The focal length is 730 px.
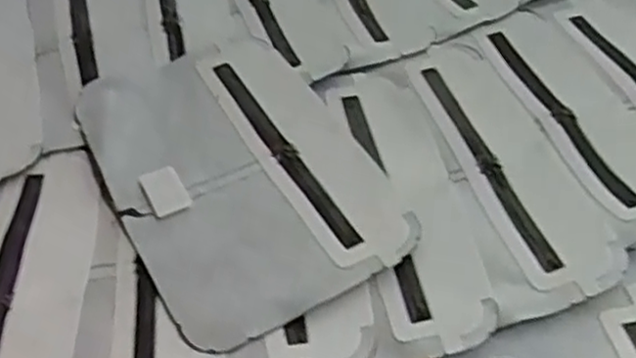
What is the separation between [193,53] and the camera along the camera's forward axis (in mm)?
457

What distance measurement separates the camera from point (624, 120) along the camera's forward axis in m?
0.423

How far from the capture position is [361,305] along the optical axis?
0.344 meters

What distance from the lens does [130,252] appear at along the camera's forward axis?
360 mm

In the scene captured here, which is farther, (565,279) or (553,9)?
(553,9)

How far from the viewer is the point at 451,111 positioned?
42.9cm

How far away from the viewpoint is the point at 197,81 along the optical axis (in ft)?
1.450

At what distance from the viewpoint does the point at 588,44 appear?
1.529 ft

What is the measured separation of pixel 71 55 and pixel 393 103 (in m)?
0.202

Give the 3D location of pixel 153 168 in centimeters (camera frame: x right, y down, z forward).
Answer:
(-8.8, -0.6, 39.3)

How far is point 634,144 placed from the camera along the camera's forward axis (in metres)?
0.409

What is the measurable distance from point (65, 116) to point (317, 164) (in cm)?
15.0

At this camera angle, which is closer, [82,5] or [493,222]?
[493,222]

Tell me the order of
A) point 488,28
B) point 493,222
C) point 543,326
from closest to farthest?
point 543,326 → point 493,222 → point 488,28

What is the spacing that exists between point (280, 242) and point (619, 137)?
0.204m

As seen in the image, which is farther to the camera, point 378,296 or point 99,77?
point 99,77

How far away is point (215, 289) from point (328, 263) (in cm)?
5.5

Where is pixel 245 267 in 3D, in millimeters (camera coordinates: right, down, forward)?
(-35, 43, 355)

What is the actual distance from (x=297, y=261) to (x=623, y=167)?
186mm

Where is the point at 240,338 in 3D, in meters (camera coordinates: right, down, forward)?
(-0.035, 0.073, 0.333)

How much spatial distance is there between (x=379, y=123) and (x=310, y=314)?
132 mm

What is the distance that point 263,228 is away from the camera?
368 mm

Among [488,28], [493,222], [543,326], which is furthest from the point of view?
[488,28]
